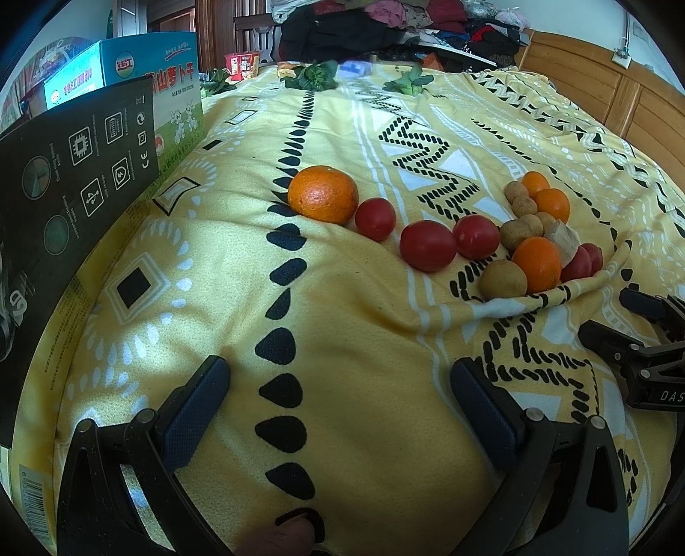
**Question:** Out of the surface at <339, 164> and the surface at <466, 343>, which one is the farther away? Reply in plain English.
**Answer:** Ranking the surface at <339, 164> and the surface at <466, 343> by depth, the farther comes out as the surface at <339, 164>.

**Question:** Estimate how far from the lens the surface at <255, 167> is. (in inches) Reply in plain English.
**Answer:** From the look of it, the surface at <255, 167> is 7.2 inches from the camera.

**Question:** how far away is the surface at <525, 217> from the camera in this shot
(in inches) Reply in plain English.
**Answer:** The camera depth at the surface at <525, 217> is 6.0 inches.

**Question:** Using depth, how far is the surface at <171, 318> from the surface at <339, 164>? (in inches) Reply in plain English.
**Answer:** The surface at <171, 318> and the surface at <339, 164> are 6.7 inches apart.

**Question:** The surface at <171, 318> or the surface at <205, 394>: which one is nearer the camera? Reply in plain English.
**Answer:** In the depth comparison of the surface at <171, 318> and the surface at <205, 394>, the closer one is the surface at <205, 394>.

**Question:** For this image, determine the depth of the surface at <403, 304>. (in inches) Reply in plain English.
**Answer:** The distance from the camera to the surface at <403, 304> is 4.5 inches.

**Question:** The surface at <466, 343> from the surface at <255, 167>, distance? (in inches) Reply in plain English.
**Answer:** In the real scene, the surface at <466, 343> and the surface at <255, 167> are separated by 7.3 inches, point to point.

